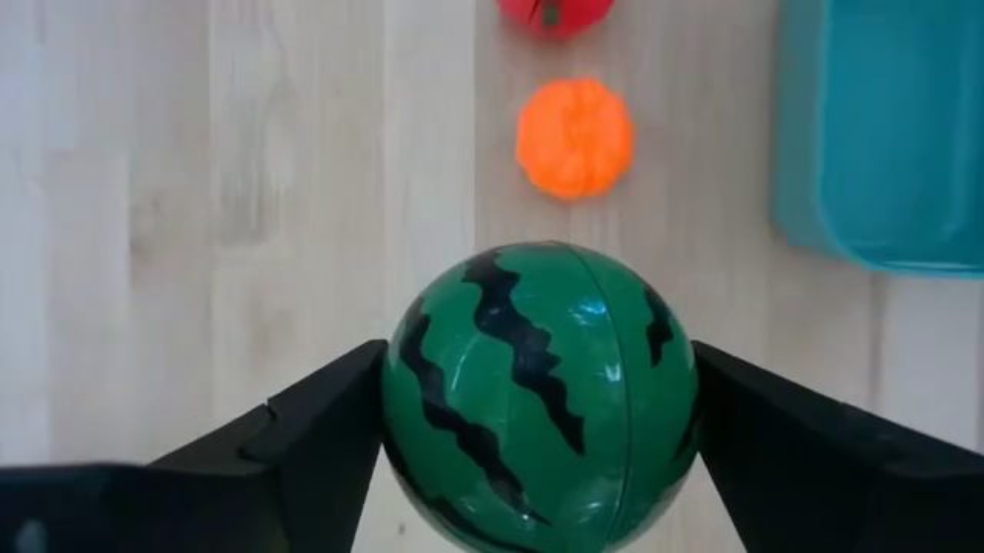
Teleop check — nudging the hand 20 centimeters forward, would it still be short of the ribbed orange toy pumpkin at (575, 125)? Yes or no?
no
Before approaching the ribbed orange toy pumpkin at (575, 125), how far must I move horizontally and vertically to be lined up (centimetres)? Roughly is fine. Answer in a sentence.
Relative to where the gripper currently aims, the ribbed orange toy pumpkin at (575, 125) lies 2 centimeters right and 5 centimeters up.
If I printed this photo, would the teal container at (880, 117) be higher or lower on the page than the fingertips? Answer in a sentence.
The teal container at (880, 117) is higher in the photo.
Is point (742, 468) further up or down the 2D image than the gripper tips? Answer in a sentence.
In the 2D image, point (742, 468) appears further down.
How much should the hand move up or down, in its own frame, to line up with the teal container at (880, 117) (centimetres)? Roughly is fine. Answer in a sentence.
In the eye-in-hand camera, the up/down gap between the gripper's aim and the teal container is 5 centimeters up.
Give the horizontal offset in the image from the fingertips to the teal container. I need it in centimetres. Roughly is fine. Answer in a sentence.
For the fingers to line up with the teal container, the hand should shift 17 centimeters right.
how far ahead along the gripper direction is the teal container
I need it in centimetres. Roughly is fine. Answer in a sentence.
To be level with the teal container, the gripper must still advance 14 centimeters.
